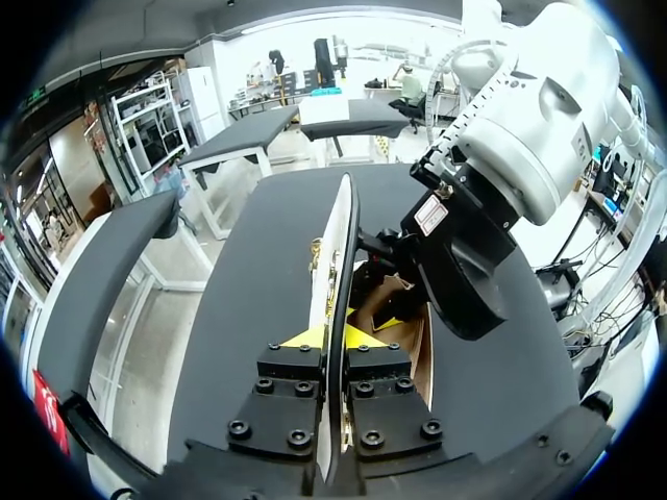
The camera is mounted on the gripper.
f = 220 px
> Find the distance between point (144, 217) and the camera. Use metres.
Approx. 0.722 metres.
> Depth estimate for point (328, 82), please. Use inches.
Approx. 132.8 inches.
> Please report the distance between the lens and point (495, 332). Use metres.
Approx. 0.275 metres.
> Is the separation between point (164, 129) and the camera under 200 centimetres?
No.
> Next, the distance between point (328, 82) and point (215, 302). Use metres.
Approx. 4.442 metres.
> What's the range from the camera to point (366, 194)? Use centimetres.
Approx. 58.8 centimetres.
